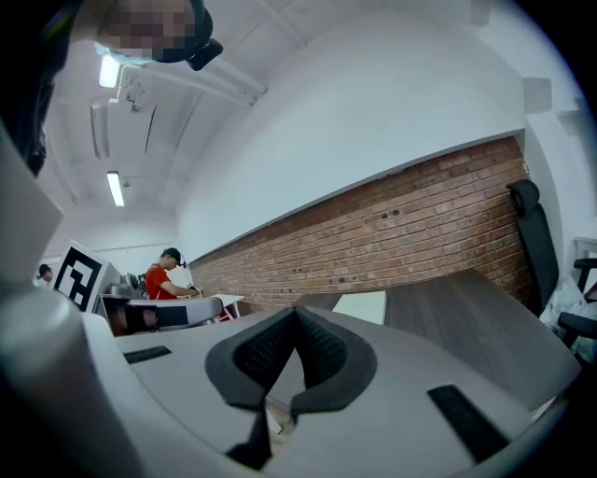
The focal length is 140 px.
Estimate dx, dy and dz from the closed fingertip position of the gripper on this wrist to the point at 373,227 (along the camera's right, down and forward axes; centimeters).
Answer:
(49.1, -10.7, 71.5)

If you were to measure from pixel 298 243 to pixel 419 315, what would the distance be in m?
0.919

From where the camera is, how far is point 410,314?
466mm

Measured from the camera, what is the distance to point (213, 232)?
1799 mm

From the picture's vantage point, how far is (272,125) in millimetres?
1052

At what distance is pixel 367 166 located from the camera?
68.4 cm

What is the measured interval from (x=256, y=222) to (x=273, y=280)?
0.594 m

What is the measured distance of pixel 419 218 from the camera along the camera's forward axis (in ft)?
2.162

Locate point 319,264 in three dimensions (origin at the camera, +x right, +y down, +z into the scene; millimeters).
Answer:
(175, 221, 1060)

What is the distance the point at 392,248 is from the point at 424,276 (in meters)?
0.267

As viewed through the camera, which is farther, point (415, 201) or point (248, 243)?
point (248, 243)

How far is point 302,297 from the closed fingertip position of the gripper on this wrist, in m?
1.091

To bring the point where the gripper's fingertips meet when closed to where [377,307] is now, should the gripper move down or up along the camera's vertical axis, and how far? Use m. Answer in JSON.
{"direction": "down", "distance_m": 0.266}

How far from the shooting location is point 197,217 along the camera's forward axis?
2181 millimetres

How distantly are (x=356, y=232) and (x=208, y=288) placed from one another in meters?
2.923

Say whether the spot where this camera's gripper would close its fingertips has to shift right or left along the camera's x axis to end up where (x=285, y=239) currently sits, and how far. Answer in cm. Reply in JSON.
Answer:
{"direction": "left", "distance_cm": 8.8}

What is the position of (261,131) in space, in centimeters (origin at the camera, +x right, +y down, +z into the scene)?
(-33.1, -99.2, 113.3)

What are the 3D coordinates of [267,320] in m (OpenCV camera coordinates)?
(-0.020, 0.059, 0.088)

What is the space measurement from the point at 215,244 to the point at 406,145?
85.99 inches

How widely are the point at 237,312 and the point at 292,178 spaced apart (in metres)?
1.549

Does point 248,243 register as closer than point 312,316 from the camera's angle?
No

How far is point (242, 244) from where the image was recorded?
5.319 ft

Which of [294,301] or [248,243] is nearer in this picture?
[294,301]

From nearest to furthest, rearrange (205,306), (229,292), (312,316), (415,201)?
(312,316) < (205,306) < (415,201) < (229,292)

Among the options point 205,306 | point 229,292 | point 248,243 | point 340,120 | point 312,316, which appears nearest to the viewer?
point 312,316

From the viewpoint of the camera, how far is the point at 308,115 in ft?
2.795

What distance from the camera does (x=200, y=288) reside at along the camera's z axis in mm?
2867
